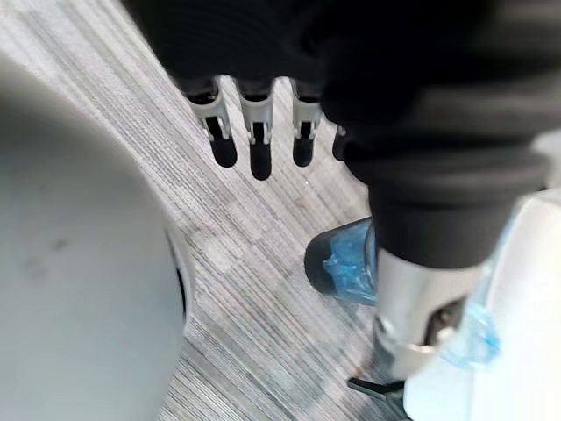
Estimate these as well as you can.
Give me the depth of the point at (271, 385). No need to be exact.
59 cm, roughly.
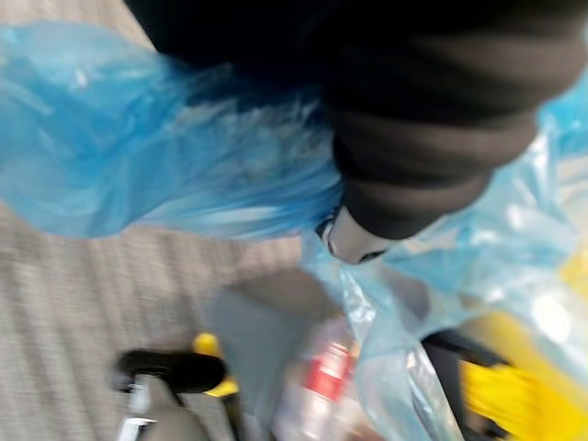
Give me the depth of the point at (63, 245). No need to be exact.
47 cm, roughly.
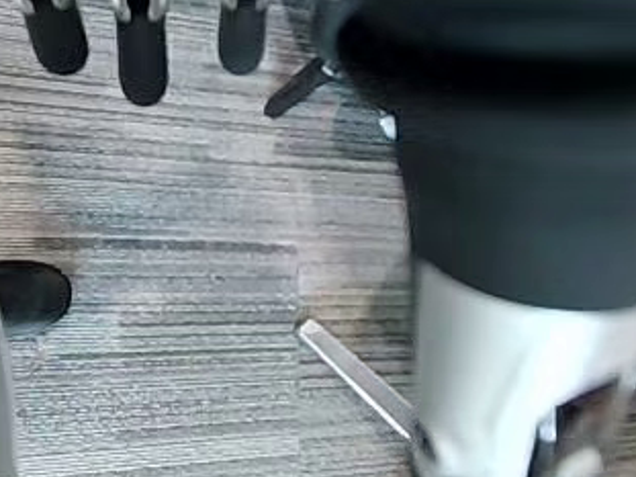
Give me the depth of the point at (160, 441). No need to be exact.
58 cm, roughly.
